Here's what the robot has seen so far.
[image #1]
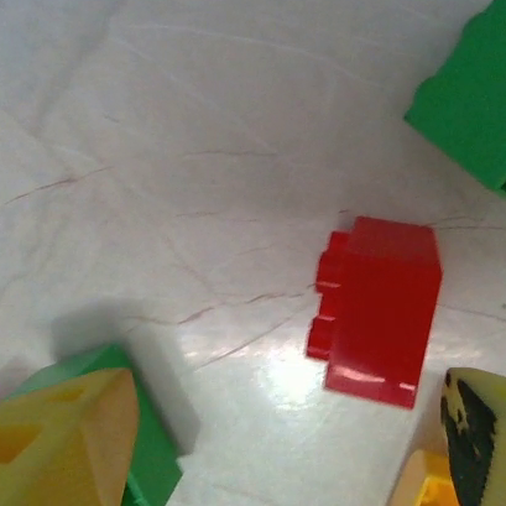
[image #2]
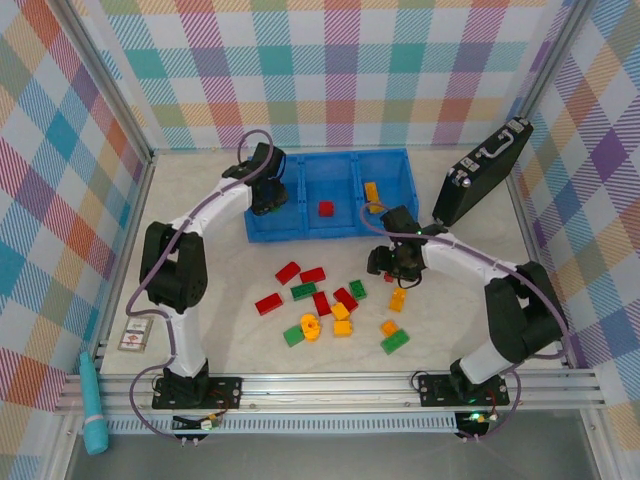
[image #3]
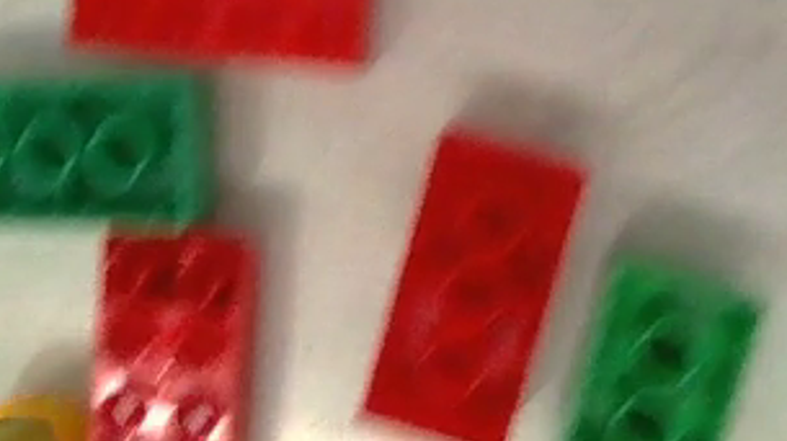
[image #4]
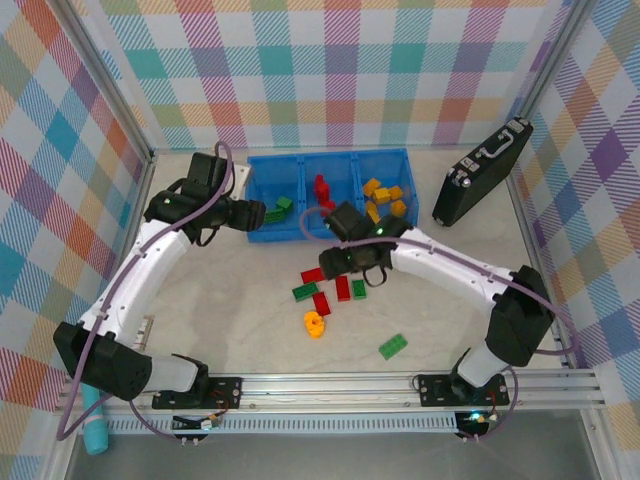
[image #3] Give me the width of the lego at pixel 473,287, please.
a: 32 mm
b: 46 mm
a
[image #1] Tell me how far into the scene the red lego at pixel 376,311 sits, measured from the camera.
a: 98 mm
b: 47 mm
a
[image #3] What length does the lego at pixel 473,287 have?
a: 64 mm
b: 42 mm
a
